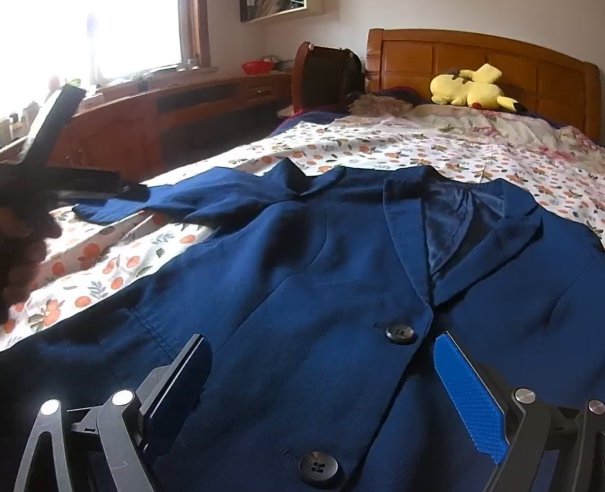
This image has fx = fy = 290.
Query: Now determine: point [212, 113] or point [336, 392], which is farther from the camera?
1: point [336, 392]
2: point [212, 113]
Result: 2
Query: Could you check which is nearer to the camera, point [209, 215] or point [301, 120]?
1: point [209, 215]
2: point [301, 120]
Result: 1
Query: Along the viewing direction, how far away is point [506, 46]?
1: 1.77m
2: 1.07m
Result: 2
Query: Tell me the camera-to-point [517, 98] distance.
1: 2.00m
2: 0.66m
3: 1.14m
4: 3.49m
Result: 3
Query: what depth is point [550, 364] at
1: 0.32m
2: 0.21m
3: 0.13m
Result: 3
